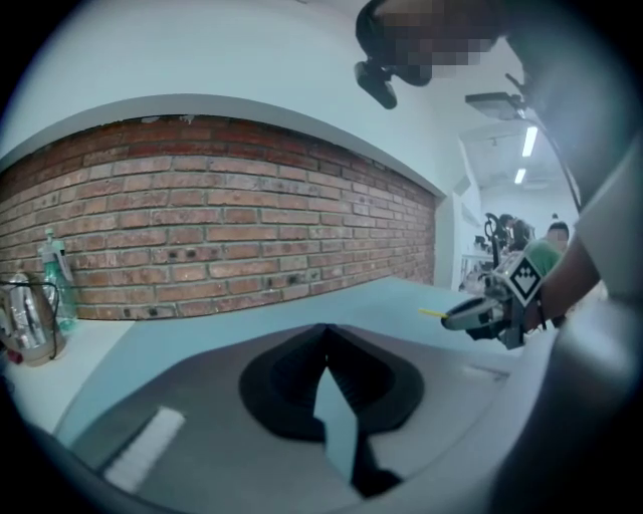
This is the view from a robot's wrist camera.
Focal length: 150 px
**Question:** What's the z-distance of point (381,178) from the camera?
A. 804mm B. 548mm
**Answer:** A

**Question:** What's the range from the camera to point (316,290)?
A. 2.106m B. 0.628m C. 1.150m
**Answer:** B

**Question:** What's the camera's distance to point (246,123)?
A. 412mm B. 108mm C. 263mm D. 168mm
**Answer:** A

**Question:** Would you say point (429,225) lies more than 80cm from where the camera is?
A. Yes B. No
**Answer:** A

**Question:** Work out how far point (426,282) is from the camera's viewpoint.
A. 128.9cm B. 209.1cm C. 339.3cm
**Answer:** A

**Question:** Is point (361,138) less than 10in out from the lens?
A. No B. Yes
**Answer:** A

